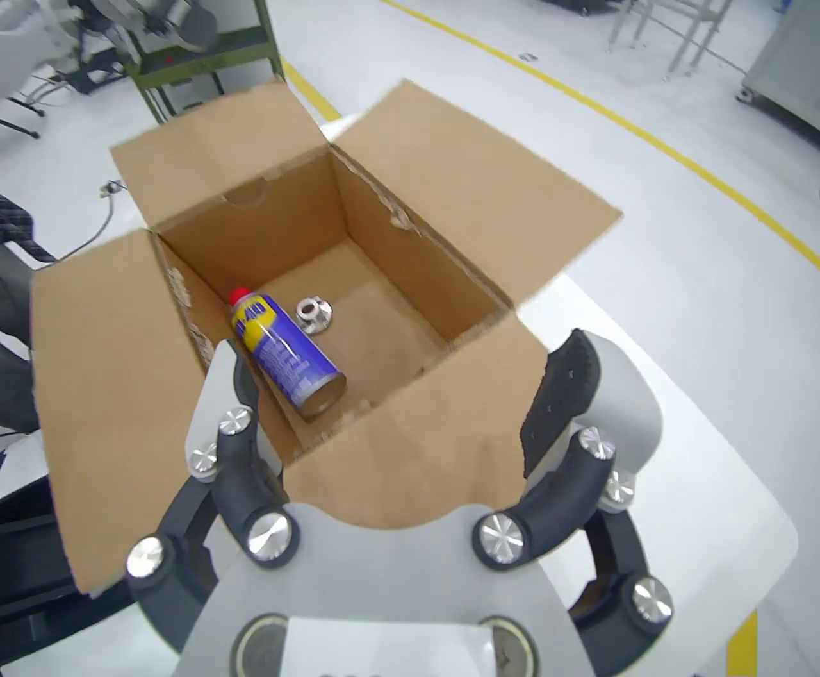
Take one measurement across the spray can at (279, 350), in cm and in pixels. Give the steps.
Real span: about 6.3 cm
Endpoints: (261, 368), (302, 330)
Span in pixels = sqrt((302 - 261)^2 + (368 - 330)^2) = 56 px
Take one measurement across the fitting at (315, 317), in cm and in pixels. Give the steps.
Real span: about 5.3 cm
Endpoints: (306, 298), (322, 331)
Span in pixels = sqrt((322 - 306)^2 + (331 - 298)^2) = 37 px
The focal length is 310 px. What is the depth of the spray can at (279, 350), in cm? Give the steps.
Distance from the camera = focal length * real span / span in pixels = 310 * 6.3 / 56 = 34.9 cm
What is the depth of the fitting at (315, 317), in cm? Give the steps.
Distance from the camera = focal length * real span / span in pixels = 310 * 5.3 / 37 = 44.4 cm
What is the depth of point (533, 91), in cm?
187.3
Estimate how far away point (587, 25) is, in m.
2.42
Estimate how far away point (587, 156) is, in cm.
155.0
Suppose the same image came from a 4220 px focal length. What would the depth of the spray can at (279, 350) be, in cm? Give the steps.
Distance from the camera = focal length * real span / span in pixels = 4220 * 6.3 / 56 = 474.8 cm
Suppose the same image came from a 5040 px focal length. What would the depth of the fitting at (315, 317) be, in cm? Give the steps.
Distance from the camera = focal length * real span / span in pixels = 5040 * 5.3 / 37 = 721.9 cm
